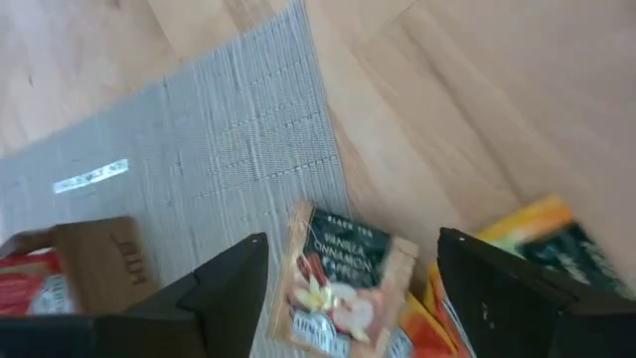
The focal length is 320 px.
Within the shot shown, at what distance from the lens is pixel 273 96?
0.18m

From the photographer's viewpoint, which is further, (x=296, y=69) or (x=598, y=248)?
(x=296, y=69)

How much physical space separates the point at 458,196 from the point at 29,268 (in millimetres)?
235

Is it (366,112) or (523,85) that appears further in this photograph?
(366,112)

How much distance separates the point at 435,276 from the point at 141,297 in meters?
0.19

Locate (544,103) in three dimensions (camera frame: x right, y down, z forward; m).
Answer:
(0.088, -0.031, 0.125)

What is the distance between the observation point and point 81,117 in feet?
0.84

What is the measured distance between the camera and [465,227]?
0.453 ft

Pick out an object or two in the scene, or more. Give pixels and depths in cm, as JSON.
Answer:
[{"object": "orange sachet", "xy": [526, 239], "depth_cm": 12.6}, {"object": "pale vanilla-cinnamon sachet", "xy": [342, 278], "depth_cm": 15.0}]

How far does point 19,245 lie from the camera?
194 millimetres

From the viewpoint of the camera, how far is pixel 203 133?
0.660 feet

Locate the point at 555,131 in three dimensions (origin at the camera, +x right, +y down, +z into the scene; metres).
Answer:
(0.091, -0.020, 0.124)

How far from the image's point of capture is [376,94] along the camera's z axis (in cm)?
15.4

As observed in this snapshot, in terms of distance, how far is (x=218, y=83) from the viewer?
0.640 feet

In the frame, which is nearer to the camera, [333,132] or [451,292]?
[451,292]

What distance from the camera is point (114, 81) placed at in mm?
238

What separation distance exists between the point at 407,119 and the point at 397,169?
2.3 centimetres

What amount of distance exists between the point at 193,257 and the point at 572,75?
8.52 inches
